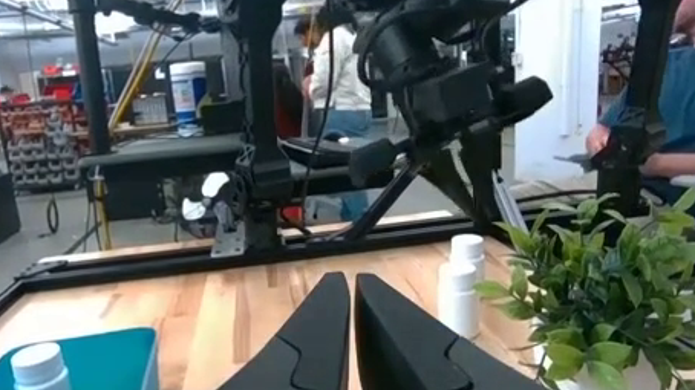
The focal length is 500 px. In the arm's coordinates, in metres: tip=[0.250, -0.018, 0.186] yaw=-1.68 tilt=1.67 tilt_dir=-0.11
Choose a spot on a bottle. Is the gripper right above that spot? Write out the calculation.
Bottle: pixel (42, 373)
Where the gripper would land: below the image
Gap right in the image ~ -0.234 m
Gap up in the image ~ 0.241 m
Image right, in the arm's axes = (cos(yaw), sin(yaw)) = (cos(-1.68), sin(-1.68)) = (-0.109, -0.994)
Image up, in the arm's axes = (-sin(yaw), cos(yaw)) = (0.994, -0.109)
Move = gap right * image right + gap up * image up = -0.234 * (-0.109, -0.994) + 0.241 * (0.994, -0.109) = (0.265, 0.206) m
Target = tip + move = (0.250, -0.018) + (0.265, 0.206) = (0.515, 0.188) m
Length of the move = sqrt(0.265**2 + 0.206**2) = 0.336 m
Lined up (within 0.02 m)? 0.336 >= 0.02, so no
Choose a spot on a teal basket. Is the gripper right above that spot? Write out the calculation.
Teal basket: pixel (109, 358)
Where the gripper would land: below the image
Gap right in the image ~ -0.199 m
Gap up in the image ~ 0.284 m
Image right, in the arm's axes = (cos(yaw), sin(yaw)) = (cos(-1.68), sin(-1.68)) = (-0.109, -0.994)
Image up, in the arm's axes = (-sin(yaw), cos(yaw)) = (0.994, -0.109)
Move = gap right * image right + gap up * image up = -0.199 * (-0.109, -0.994) + 0.284 * (0.994, -0.109) = (0.304, 0.167) m
Target = tip + move = (0.250, -0.018) + (0.304, 0.167) = (0.554, 0.149) m
Length of the move = sqrt(0.304**2 + 0.167**2) = 0.347 m
Lined up (within 0.02 m)? 0.347 >= 0.02, so no
